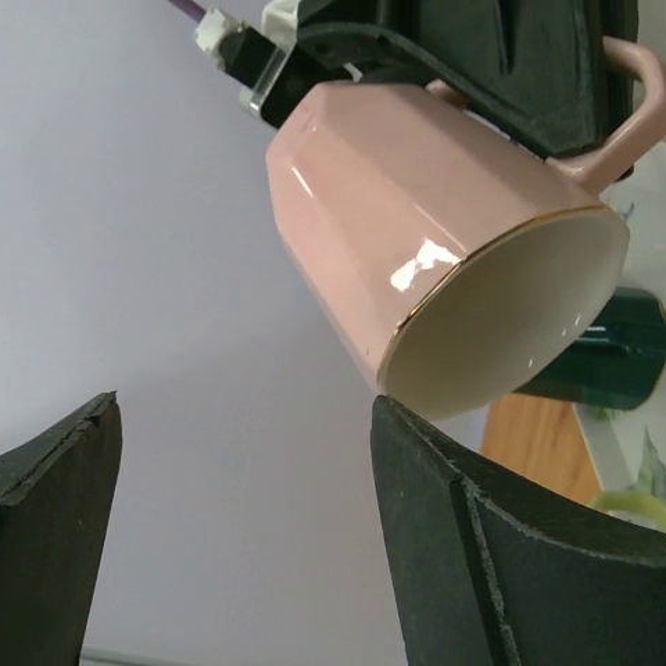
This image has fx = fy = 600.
Q: Which side edge of the frame is the pink mug farthest from: left or right?
A: Left
Q: Cutting the photo along a vertical line between the handle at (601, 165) and the pink mug, which half, left or right, would the pink mug end up in?
A: Left
Q: Suppose a grasp at the current spot misses the handle. Seen from the camera, which side of the empty grasp is the handle on, left or right?
A: Right
